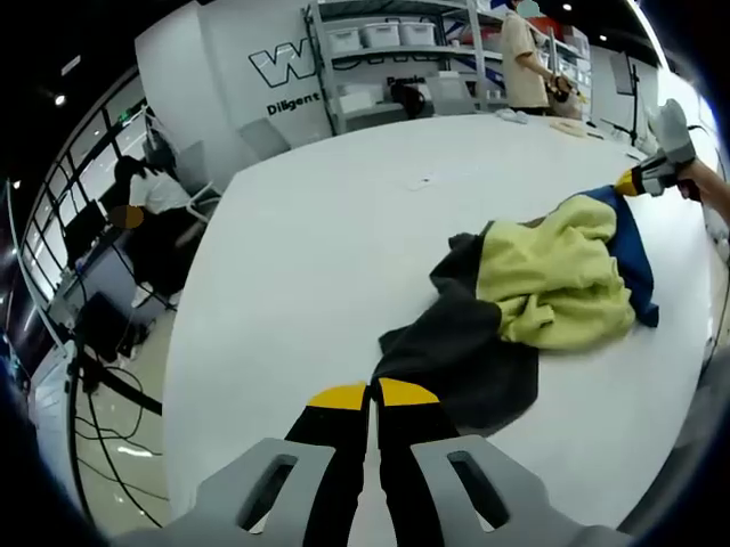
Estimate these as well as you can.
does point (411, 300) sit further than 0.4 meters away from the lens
No.
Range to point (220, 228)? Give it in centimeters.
45.6 centimeters.
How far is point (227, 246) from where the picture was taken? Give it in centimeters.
39.0 centimeters.
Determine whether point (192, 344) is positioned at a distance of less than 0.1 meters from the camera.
No.
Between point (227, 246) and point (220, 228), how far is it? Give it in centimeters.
10.7 centimeters.
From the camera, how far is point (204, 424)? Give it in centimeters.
16.9 centimeters.
